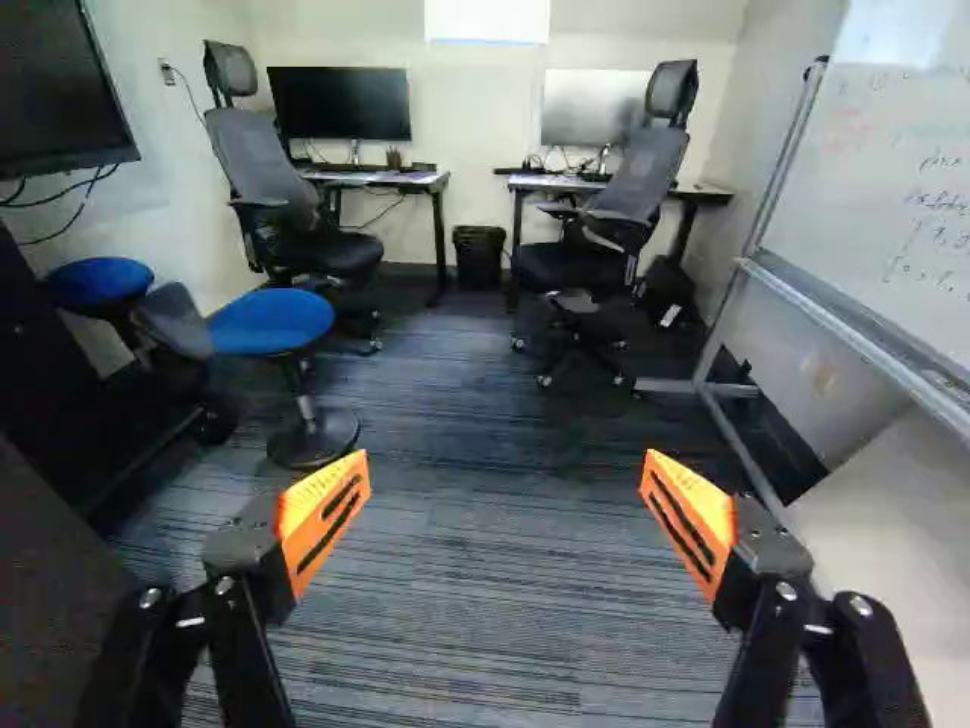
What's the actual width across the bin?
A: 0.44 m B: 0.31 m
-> B
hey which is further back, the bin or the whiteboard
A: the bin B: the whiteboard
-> A
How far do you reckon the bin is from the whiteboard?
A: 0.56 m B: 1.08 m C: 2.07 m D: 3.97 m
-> C
